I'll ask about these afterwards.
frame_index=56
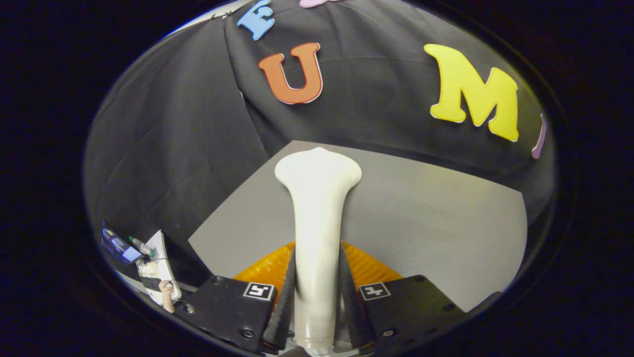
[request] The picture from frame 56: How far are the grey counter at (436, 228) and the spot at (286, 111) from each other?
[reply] 64.2 centimetres
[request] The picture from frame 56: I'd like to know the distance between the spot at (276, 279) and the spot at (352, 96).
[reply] 54.1 centimetres
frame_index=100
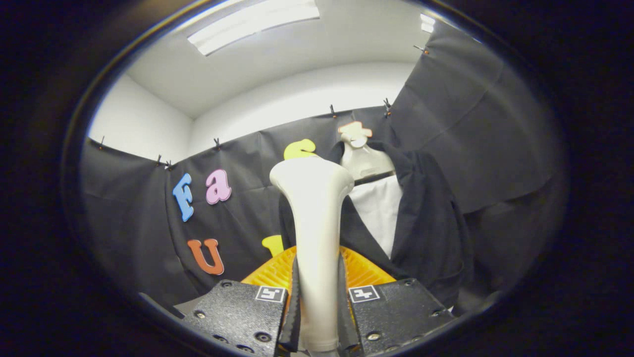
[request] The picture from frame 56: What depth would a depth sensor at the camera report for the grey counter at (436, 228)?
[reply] 15.0 centimetres
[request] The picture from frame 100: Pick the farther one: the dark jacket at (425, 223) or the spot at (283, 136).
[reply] the spot at (283, 136)
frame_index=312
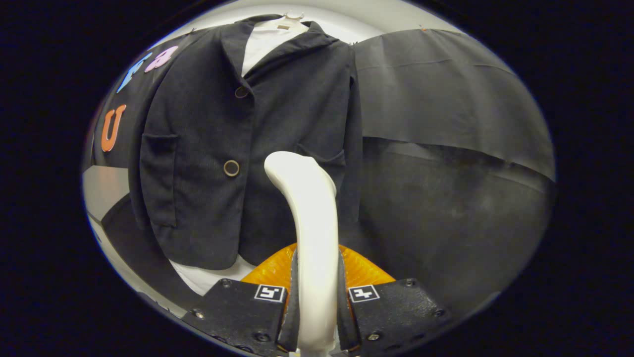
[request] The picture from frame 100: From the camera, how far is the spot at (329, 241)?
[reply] 11.2 centimetres
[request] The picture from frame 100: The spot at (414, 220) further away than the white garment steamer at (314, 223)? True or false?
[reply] true
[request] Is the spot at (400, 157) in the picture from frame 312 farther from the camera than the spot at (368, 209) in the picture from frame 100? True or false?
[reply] true
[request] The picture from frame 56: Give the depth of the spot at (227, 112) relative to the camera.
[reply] 54.9 centimetres
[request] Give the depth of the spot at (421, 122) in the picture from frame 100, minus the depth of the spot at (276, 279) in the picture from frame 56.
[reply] 56.4 centimetres
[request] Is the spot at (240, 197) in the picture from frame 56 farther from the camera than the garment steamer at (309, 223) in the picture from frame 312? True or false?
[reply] true
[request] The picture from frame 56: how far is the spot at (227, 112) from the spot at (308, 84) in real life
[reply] 38.4 centimetres
